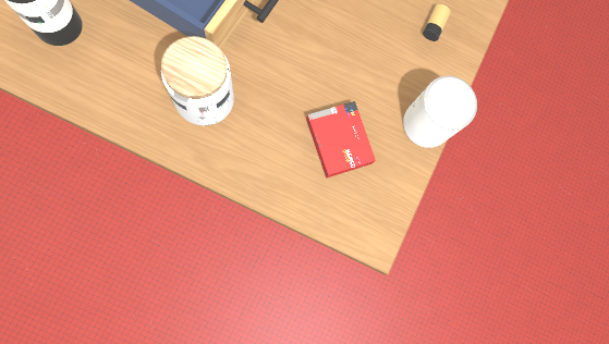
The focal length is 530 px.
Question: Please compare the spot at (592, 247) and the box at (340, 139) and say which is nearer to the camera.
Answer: The box at (340, 139).

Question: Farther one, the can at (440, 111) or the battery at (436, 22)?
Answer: The battery.

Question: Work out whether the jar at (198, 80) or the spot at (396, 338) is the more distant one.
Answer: The spot at (396, 338).

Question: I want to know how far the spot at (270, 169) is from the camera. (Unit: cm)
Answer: 75.6 cm.

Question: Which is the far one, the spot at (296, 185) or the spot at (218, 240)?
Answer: The spot at (218, 240).

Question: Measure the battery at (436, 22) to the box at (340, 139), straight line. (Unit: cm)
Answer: 24.0 cm.

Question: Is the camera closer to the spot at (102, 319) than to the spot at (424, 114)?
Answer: Nope.

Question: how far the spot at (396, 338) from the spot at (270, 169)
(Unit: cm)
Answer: 108.6 cm.

